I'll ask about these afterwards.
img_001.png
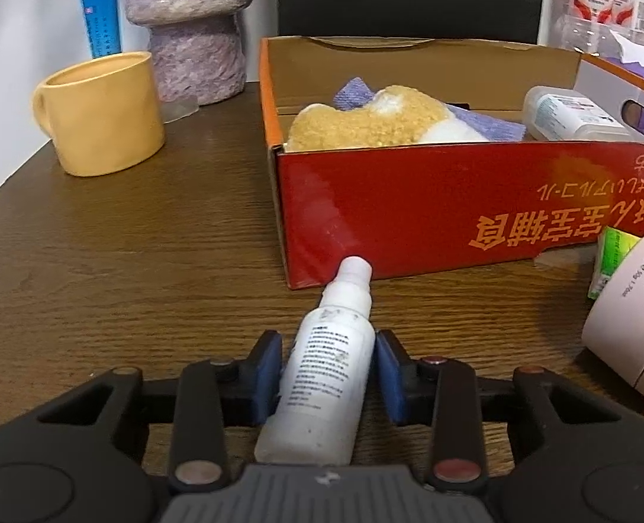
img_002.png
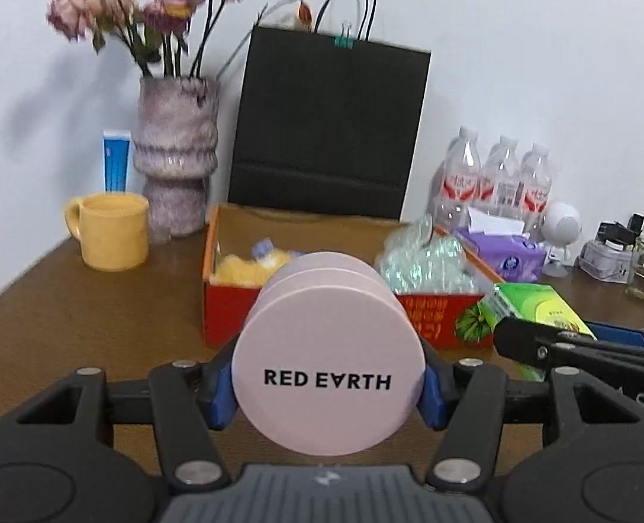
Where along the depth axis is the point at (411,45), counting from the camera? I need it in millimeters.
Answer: I'd estimate 663 millimetres.
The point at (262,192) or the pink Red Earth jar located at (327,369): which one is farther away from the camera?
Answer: Farther: the point at (262,192)
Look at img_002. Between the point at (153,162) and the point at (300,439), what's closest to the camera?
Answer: The point at (300,439), I think.
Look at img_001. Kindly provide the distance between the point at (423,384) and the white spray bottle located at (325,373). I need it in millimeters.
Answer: Approximately 36 millimetres.
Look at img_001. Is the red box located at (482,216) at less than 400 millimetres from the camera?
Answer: yes
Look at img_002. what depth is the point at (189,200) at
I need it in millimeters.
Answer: 655 millimetres.
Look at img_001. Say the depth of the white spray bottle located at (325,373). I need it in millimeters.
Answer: It's about 132 millimetres away.
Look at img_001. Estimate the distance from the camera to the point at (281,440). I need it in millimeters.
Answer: That's 119 millimetres.
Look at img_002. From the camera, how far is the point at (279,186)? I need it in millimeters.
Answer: Roughly 626 millimetres.
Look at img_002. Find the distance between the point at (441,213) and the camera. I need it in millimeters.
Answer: Approximately 736 millimetres.
